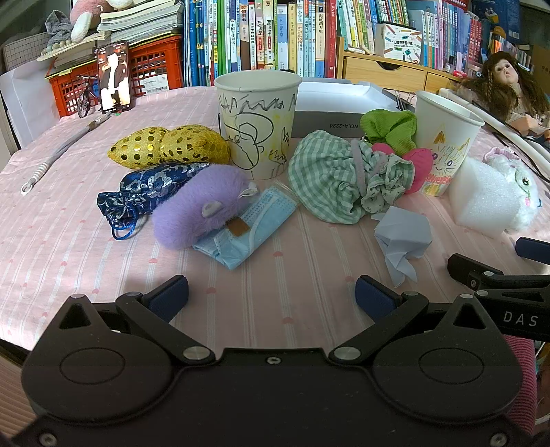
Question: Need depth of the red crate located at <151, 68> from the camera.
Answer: approximately 470 mm

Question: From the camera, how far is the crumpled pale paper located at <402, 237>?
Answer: approximately 153 mm

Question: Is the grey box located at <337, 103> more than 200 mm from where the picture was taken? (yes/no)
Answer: yes

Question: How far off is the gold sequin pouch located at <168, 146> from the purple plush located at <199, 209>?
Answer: approximately 78 mm

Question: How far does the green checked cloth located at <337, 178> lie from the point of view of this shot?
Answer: approximately 186 mm

